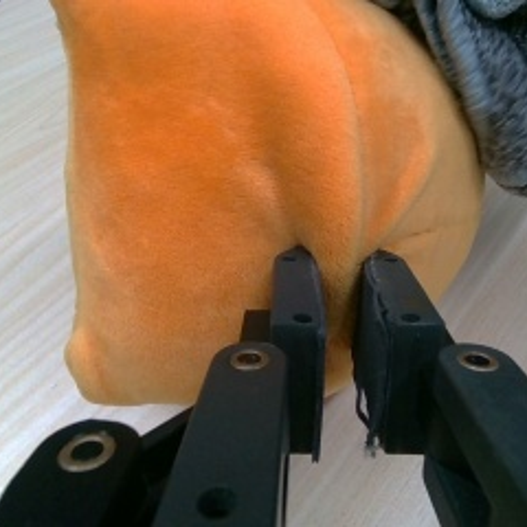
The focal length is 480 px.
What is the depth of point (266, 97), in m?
0.108
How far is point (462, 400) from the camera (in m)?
0.062
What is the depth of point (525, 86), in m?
0.125
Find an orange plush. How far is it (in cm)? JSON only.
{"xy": [268, 137], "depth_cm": 11.1}
